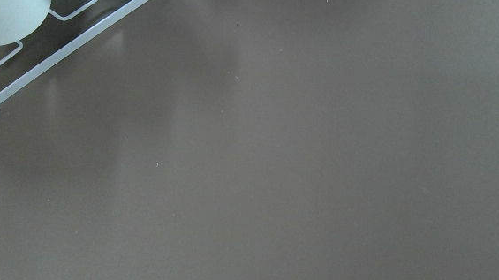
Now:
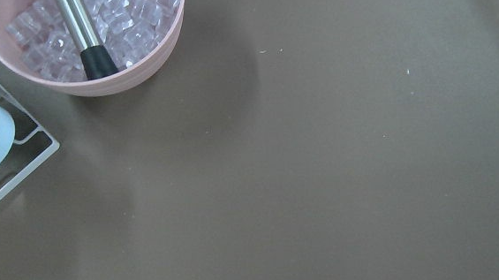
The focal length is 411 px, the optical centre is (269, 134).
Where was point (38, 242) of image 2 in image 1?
[135, 85]
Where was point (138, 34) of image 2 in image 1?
out of view
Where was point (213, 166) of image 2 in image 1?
[328, 38]
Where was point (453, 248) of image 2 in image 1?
out of view
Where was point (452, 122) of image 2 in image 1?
out of view
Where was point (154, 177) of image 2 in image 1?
[263, 40]
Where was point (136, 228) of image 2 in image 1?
[238, 89]
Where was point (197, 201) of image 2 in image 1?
[306, 73]
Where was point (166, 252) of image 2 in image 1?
[267, 119]
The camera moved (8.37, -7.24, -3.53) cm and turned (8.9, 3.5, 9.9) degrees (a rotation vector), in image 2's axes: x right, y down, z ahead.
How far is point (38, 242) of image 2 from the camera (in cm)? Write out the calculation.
Same point in image 1: (135, 85)
Lens distortion: small
Without the rotation = (135, 85) rotated by (-8.9, -3.5, -9.9) degrees = (106, 175)
Shift in x = 106 - 38 = 68 px
Pixels from centre = 106 - 269 = -163 px
Depth = (focal length × move right - pixels from centre × move ahead) / shift = (411 × 8.37 - (-163) × (-3.53)) / 68 = (3440.07 - 575.39) / 68 = 2864.68 / 68 = 42.1 cm
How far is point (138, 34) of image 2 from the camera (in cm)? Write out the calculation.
Same point in image 1: out of view, so can't triangulate
Depth by eye ≈ 43.8 cm
